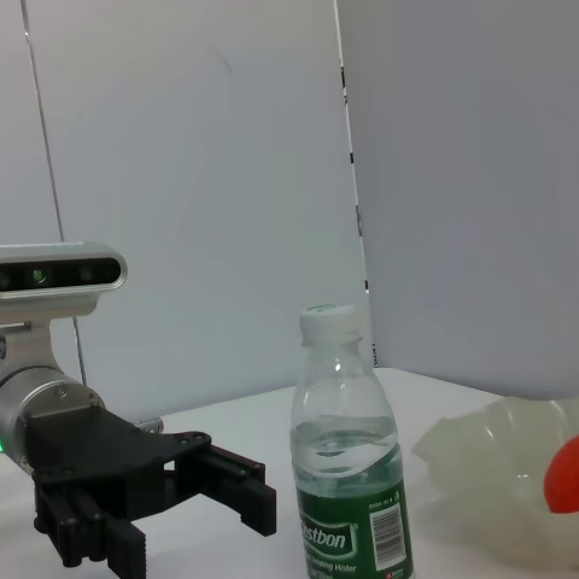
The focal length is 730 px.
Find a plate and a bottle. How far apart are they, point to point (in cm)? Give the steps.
Plate: at (501, 463), depth ≈ 55.4 cm
Bottle: at (350, 460), depth ≈ 38.1 cm
Offset across the image ≈ 14.7 cm
Depth offset = 55.4 − 38.1 = 17.3 cm
Total distance = √(offset across the image² + depth offset²) = √(14.7² + 17.3²) = 22.7 cm
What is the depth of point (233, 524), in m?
0.561
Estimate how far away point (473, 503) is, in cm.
46.2
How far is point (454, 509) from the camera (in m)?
0.539
